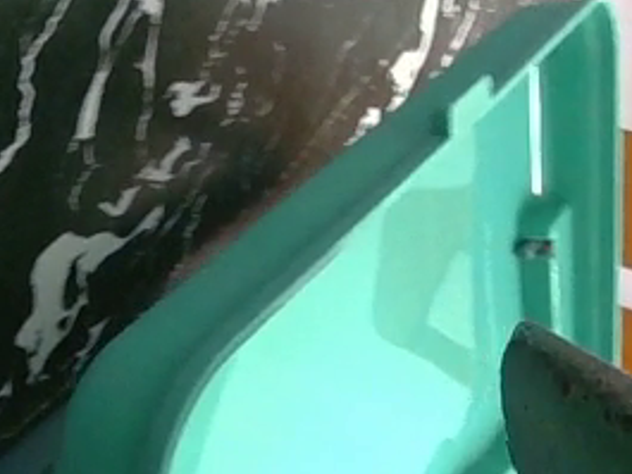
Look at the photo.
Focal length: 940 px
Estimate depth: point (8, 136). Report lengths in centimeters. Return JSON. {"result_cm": 19.2}
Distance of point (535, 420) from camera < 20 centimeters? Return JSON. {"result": true}
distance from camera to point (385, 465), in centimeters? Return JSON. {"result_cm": 25.1}
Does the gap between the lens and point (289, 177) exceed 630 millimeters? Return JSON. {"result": false}
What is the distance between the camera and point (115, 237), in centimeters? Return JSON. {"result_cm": 24.0}
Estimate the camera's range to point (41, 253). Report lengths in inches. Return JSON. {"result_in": 8.5}
